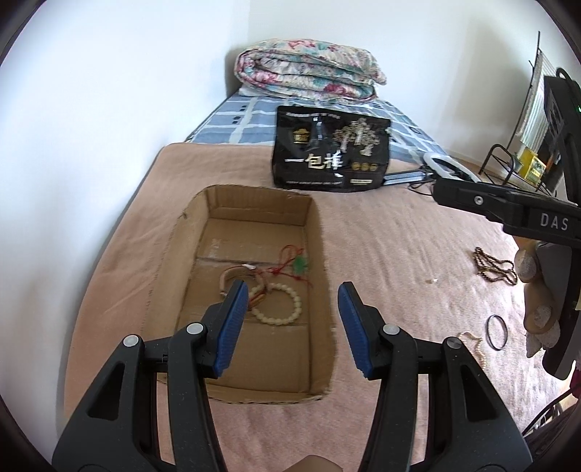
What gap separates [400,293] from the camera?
0.282 metres

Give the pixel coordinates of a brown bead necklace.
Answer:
(494, 268)

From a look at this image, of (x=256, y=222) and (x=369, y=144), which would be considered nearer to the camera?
(x=256, y=222)

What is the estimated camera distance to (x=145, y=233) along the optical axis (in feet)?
1.001

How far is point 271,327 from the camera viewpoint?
0.233 metres

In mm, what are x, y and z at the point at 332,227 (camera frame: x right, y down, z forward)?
(66, -3, 360)

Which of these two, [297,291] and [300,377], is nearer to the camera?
[300,377]

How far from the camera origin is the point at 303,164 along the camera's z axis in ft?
1.276

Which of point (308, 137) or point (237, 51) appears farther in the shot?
point (237, 51)

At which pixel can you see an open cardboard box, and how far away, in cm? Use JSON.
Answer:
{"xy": [254, 191], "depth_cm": 31.2}

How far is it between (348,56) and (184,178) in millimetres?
920

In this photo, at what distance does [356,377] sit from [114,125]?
0.526 m

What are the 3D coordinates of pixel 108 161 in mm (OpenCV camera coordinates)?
(-319, -118, 280)

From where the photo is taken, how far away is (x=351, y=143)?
0.395m

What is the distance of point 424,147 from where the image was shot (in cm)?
75.4

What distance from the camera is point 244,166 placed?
1.494 ft

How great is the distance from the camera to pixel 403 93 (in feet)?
4.233

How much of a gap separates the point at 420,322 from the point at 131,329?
14.72 inches

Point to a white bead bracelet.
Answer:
(279, 306)

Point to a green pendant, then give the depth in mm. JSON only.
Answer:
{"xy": [300, 264], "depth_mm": 295}

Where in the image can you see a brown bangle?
[232, 275]

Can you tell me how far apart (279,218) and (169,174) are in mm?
270

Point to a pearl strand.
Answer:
[476,347]
